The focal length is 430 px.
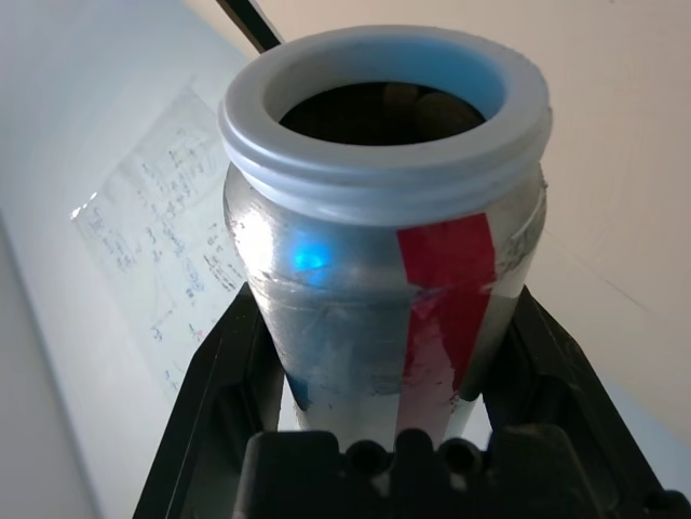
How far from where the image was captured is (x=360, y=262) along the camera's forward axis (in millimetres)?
59

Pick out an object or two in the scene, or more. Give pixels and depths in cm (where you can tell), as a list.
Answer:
- bottle (389, 293): 5.9 cm
- sheet (178, 253)

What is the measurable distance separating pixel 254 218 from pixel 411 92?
0.038m

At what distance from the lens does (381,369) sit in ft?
0.238

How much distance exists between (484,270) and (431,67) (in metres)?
0.038

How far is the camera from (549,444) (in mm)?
60

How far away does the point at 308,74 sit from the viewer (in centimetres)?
7.4

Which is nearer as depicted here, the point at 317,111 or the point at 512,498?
the point at 512,498

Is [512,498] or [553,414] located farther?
[553,414]

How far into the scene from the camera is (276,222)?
6.2 centimetres

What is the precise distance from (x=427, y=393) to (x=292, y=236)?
0.041 m

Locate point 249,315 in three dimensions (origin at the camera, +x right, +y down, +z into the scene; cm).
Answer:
(-2.1, 1.1, 9.2)

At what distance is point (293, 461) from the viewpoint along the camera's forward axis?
6.2 cm

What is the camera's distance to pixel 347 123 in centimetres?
8.1

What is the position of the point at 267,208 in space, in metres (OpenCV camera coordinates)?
(-0.011, -0.008, 0.062)

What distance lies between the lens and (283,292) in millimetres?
66

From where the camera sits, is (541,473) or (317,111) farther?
(317,111)

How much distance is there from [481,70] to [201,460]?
77 mm
